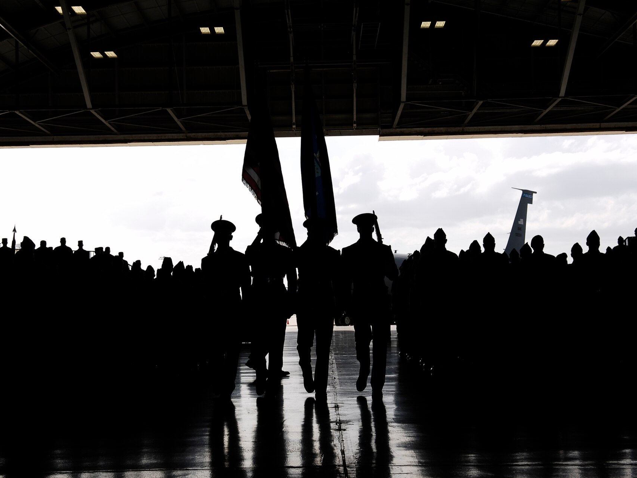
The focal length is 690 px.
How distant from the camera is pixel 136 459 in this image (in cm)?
414

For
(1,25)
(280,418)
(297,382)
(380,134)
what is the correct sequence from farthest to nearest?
(380,134) > (1,25) > (297,382) > (280,418)

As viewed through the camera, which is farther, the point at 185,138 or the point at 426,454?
the point at 185,138

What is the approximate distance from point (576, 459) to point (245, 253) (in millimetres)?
4061

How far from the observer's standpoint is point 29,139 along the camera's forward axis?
21.9 metres

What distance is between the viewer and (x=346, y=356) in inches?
492

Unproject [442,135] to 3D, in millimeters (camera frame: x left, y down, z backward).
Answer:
(-3994, -3324, -22446)

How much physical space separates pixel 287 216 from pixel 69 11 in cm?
1115

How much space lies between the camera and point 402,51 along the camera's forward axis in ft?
56.1

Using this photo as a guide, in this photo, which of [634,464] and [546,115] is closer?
[634,464]

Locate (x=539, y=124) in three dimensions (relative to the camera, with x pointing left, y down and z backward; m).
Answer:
(-6.91, -3.58, -21.84)

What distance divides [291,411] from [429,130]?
56.0ft

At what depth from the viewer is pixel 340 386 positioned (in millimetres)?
8063

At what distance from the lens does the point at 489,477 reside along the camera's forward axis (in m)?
3.58

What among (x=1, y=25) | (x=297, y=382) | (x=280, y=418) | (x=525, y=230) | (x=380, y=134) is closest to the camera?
(x=280, y=418)

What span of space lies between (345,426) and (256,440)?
813mm

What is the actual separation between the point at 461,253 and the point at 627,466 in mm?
6888

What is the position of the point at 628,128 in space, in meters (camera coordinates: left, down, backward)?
(-9.73, -3.46, -21.97)

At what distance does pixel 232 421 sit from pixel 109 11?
1565cm

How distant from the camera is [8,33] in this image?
17.6 metres

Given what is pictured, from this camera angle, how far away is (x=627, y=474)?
3.64 m

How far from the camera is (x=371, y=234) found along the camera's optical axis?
275 inches
